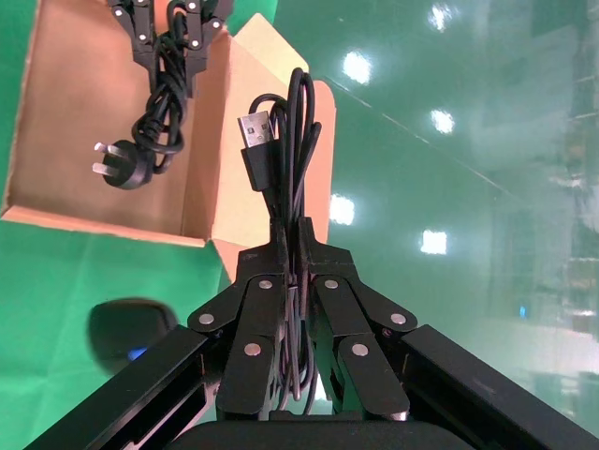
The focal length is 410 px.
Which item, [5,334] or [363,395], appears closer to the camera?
[363,395]

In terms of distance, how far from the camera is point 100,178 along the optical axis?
38.3cm

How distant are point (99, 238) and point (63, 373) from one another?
0.413ft

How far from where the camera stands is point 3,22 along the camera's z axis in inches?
13.25

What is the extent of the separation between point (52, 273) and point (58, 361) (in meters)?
0.08

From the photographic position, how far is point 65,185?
361mm

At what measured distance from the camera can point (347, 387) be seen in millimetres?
84

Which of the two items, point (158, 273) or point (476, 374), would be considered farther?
point (158, 273)

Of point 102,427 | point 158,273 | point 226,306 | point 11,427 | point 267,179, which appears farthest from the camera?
point 158,273

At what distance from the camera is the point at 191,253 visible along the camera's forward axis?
445 mm

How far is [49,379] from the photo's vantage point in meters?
0.34

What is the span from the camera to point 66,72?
369mm

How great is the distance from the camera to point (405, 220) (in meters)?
0.80

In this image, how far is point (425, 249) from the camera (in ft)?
2.77

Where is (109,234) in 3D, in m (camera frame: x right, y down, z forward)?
(-0.184, 0.010, 0.383)

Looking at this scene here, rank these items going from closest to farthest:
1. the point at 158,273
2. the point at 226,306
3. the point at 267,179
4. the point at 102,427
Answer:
the point at 102,427, the point at 226,306, the point at 267,179, the point at 158,273

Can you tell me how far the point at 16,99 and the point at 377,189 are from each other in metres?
0.56

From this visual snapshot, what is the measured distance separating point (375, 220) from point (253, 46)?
372 millimetres

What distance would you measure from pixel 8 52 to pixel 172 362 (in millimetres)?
385

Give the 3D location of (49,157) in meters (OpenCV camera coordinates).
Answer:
(-0.228, -0.061, 0.353)

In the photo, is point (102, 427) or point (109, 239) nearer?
point (102, 427)

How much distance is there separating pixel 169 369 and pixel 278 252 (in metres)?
0.06

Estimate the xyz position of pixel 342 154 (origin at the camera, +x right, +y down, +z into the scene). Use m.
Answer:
(0.068, -0.116, 0.679)
